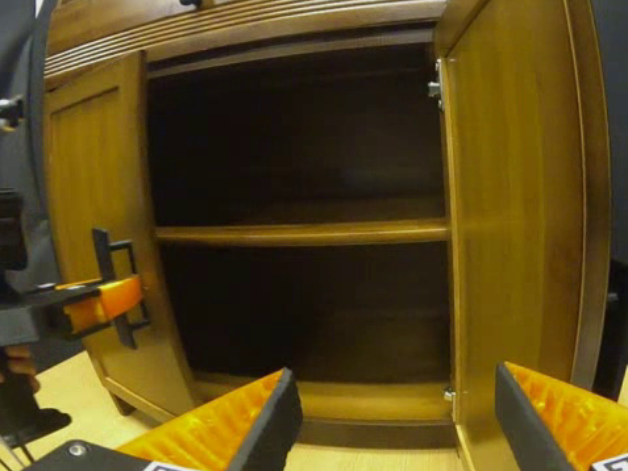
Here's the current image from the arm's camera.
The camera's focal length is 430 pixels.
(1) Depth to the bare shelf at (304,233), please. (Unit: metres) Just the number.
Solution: 0.483
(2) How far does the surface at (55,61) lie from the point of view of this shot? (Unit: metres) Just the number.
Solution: 0.514
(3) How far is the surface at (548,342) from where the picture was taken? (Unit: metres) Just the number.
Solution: 0.157
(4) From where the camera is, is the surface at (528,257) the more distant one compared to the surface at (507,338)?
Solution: No
